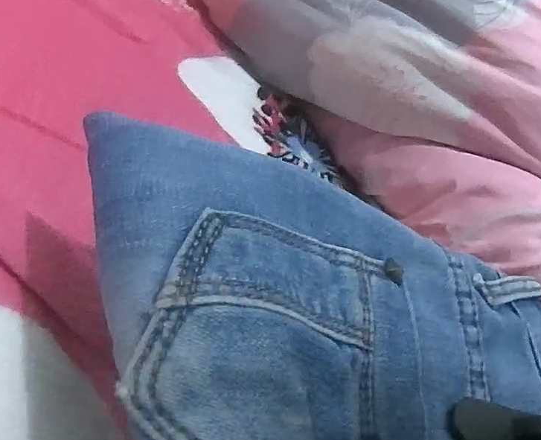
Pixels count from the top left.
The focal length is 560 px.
Q: Find the distance between the point at column 419, row 199 and the camera.
A) 195.9 centimeters
B) 90.6 centimeters
C) 41.9 centimeters
A: C
Q: Which lies at the greater depth: the point at column 491, row 39 or the point at column 135, row 397?
A) the point at column 491, row 39
B) the point at column 135, row 397
A: A
Q: Distance of the point at column 509, row 11 from the lens?
A) 12.2 centimeters
B) 38.0 centimeters
C) 21.5 centimeters
D) 6.9 centimeters
A: B
Q: Any idea how far the point at column 419, row 199 is from the point at column 485, row 199?
A) 5.2 centimeters
B) 1.2 centimeters
C) 0.6 centimeters
D) 2.5 centimeters
A: A
Q: What is the distance between the camera and the point at column 504, row 236?
A) 38.1 centimeters
B) 160.8 centimeters
C) 78.3 centimeters
D) 18.5 centimeters
A: A
Q: Could you estimate how far the point at column 485, row 199 is from the camera?
A) 39.3 centimeters
B) 19.9 centimeters
A: A
Q: Work out how far the point at column 181, row 102 is from the camera's viewpoint.
A) 35.4 centimeters
B) 76.8 centimeters
A: A
